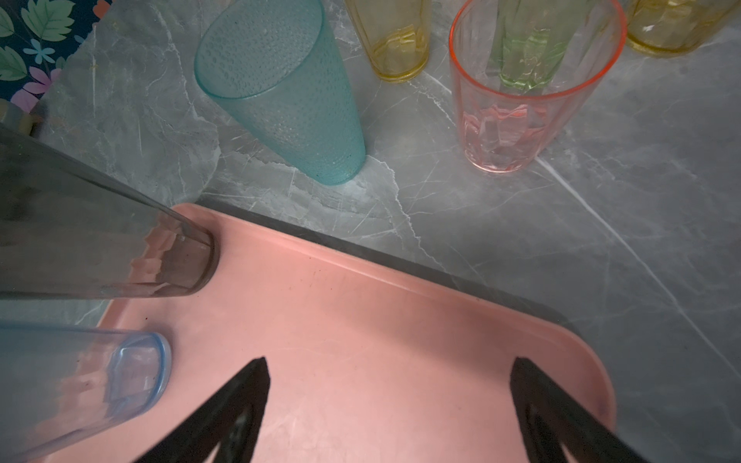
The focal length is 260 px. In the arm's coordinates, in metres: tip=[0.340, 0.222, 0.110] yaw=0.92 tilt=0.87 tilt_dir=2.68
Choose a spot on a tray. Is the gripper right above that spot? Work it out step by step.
Tray: at (389, 354)
Spot straight below the gripper: (415, 354)
Error right in the image: about -0.018 m
Error up in the image: about 0.000 m
Image right, in the arm's axes = (cos(yaw), sin(yaw)) = (cos(0.92), sin(0.92)) = (0.606, 0.796)
Image up, in the arm's axes = (-sin(yaw), cos(yaw)) = (-0.796, 0.606)
Move = error right * image right + error up * image up = -0.018 * (0.606, 0.796) + 0.000 * (-0.796, 0.606) = (-0.011, -0.014) m
New position = tip + move = (0.340, 0.222) + (-0.011, -0.014) = (0.329, 0.208) m
Distance to move = sqrt((-0.011)^2 + (-0.014)^2) = 0.018 m
Lined up (within 0.02 m)? 0.018 < 0.02, so yes
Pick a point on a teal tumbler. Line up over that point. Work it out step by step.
Teal tumbler: at (305, 121)
Spot straight below the gripper: (415, 354)
Error right in the image: about -0.048 m
Error up in the image: about 0.122 m
Image right, in the arm's axes = (cos(yaw), sin(yaw)) = (cos(0.92), sin(0.92)) = (0.606, 0.796)
Image up, in the arm's axes = (-sin(yaw), cos(yaw)) = (-0.796, 0.606)
Move = error right * image right + error up * image up = -0.048 * (0.606, 0.796) + 0.122 * (-0.796, 0.606) = (-0.126, 0.036) m
New position = tip + move = (0.340, 0.222) + (-0.126, 0.036) = (0.214, 0.258) m
Distance to move = sqrt((-0.126)^2 + 0.036^2) = 0.131 m
Lined up to begin with (within 0.02 m)? 0.131 >= 0.02, so no
